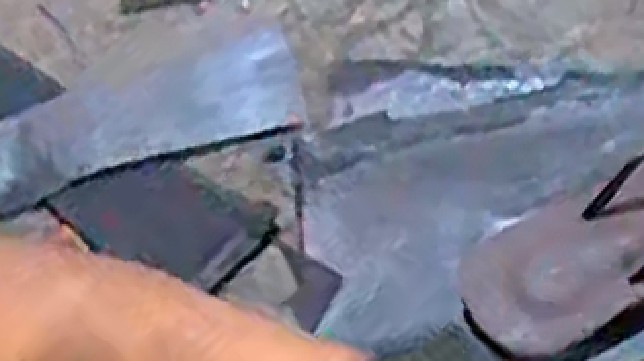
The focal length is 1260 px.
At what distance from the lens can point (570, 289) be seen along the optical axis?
1.948ft

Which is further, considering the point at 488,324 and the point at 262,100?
the point at 262,100

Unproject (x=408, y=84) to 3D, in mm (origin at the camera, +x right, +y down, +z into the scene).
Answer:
(51, -56, 735)

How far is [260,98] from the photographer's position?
29.58 inches

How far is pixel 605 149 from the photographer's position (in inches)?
25.47

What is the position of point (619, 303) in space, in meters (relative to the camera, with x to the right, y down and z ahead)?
(0.140, 0.058, 0.588)

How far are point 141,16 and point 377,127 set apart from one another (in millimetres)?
195

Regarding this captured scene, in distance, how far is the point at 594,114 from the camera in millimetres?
671

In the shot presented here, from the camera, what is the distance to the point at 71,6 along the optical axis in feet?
2.722

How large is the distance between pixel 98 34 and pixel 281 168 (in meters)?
0.177

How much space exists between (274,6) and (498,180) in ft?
0.705

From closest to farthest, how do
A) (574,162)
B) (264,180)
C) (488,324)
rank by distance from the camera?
1. (488,324)
2. (574,162)
3. (264,180)

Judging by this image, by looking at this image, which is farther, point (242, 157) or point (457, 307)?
point (242, 157)

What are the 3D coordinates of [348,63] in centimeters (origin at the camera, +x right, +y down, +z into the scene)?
(1.6, -7.0, 75.8)

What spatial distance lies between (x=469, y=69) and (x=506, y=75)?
0.024 meters

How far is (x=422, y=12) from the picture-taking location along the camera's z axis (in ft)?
2.520

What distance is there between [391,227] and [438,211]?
26 millimetres

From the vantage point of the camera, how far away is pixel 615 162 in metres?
0.640

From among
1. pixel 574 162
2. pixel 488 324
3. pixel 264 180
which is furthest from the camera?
pixel 264 180

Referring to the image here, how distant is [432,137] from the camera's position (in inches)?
27.42

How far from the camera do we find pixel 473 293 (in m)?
0.602

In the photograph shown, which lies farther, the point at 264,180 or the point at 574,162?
the point at 264,180

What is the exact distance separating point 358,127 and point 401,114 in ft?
0.084
